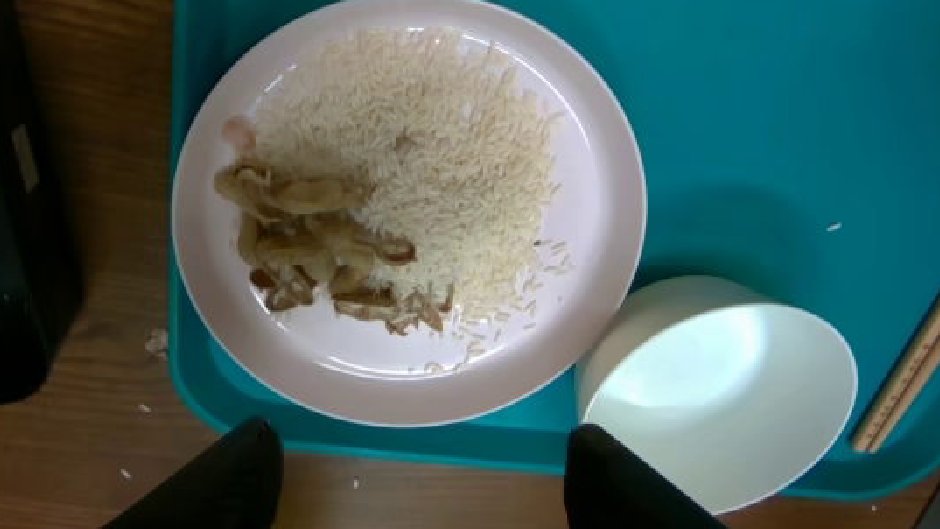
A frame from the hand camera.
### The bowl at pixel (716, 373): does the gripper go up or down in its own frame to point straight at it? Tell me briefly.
It's down.

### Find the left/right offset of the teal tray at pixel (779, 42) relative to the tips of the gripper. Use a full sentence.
Measured left/right from the fingertips, the teal tray at pixel (779, 42) sits 5.5 inches right.

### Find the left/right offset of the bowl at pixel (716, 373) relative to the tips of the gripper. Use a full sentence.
Measured left/right from the fingertips, the bowl at pixel (716, 373) sits 5.8 inches right.

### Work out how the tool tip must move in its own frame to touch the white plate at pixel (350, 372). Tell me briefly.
Shift 1.3 inches left, 3.8 inches down and 5.6 inches forward.

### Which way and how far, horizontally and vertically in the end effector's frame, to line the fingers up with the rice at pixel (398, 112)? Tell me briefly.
Move 0.4 inches left and 0.9 inches up.

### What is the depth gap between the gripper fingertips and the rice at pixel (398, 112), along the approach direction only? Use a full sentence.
Along the tool axis, the rice at pixel (398, 112) sits beyond the tool tip by 5.6 inches.

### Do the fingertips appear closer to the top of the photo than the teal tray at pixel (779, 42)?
No.

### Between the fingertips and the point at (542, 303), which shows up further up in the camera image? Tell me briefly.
In the camera image, the point at (542, 303) appears further up.

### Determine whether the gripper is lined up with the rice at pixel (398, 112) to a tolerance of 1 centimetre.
no

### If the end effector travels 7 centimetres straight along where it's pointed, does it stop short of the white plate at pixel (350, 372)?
yes

